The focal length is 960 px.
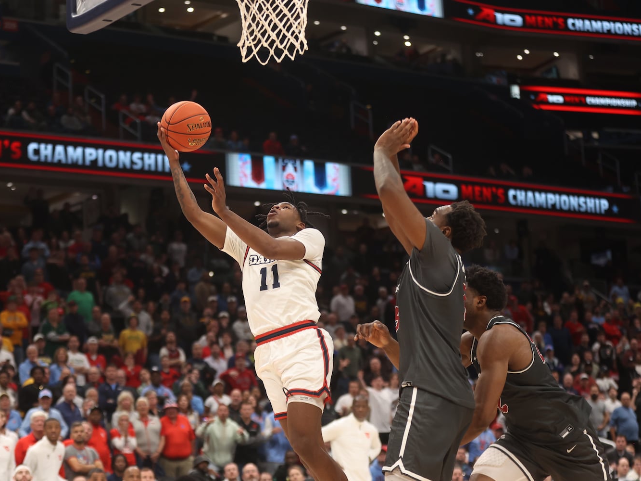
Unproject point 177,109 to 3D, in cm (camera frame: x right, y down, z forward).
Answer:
(-97, -89, 651)

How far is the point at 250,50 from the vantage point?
981 inches

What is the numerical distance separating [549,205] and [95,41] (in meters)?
12.3

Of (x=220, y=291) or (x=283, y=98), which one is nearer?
(x=220, y=291)

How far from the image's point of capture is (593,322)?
21.1 m

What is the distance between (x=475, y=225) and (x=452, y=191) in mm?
17075

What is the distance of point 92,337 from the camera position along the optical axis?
13901 mm

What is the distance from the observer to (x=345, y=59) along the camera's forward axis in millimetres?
27687

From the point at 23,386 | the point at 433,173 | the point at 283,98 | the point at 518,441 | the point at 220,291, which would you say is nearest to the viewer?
the point at 518,441

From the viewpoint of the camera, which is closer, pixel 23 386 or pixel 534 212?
pixel 23 386

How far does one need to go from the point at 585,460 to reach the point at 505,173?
19.7 m

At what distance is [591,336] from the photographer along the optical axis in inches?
812

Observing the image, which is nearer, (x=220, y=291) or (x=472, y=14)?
(x=220, y=291)

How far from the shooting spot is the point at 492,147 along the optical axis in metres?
28.1

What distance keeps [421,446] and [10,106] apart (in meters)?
17.2

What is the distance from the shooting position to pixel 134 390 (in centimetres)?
1310

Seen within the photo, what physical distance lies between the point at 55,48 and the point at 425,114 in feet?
36.0

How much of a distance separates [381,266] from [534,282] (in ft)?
13.4

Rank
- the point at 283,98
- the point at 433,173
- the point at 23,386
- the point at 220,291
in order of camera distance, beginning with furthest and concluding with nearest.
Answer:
the point at 283,98 > the point at 433,173 > the point at 220,291 > the point at 23,386

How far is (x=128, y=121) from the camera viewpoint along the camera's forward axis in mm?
20112

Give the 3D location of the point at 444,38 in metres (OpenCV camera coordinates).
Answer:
(4.12, -6.73, 32.00)

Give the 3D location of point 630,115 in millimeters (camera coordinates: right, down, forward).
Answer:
(10014, -4044, 30961)

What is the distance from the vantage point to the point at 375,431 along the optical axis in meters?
12.3
